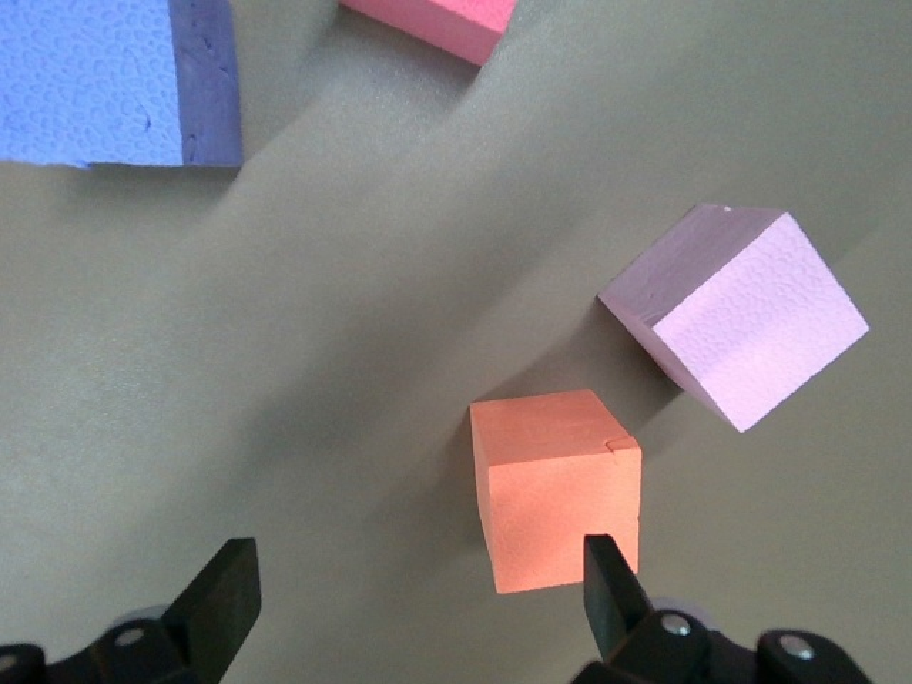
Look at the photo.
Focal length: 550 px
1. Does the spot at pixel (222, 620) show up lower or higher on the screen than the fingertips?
lower
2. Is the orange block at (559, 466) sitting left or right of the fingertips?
right
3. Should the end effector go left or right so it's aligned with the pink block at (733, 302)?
right
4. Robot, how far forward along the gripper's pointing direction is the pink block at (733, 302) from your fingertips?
3.5cm
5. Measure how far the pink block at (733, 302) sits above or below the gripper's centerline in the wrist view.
up by 7.0cm
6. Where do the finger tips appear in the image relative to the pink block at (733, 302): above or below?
below
